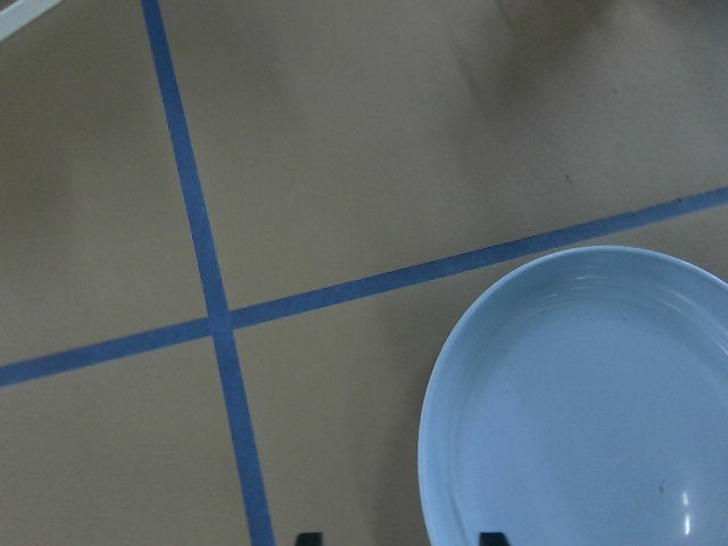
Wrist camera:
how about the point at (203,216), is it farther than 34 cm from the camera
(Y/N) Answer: N
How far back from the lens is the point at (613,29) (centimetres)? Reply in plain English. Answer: The distance between the lens and the point at (613,29) is 33.6 cm.
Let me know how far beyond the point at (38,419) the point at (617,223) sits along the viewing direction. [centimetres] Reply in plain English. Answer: From the camera, the point at (617,223) is more distant than the point at (38,419) by 5.8 cm.
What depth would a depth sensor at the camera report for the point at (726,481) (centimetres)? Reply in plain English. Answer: The point at (726,481) lies at roughly 25.6 cm from the camera.
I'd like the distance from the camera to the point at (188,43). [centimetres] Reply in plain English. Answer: The point at (188,43) sits 30.4 cm from the camera.
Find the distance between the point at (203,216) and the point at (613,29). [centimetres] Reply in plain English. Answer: Taking depth into account, the point at (203,216) and the point at (613,29) are 28.1 cm apart.
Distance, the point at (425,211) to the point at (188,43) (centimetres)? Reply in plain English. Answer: The real-world distance between the point at (425,211) and the point at (188,43) is approximately 16.8 cm.
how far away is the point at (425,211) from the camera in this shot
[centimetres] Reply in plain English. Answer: The point at (425,211) has a depth from the camera of 28.7 cm.
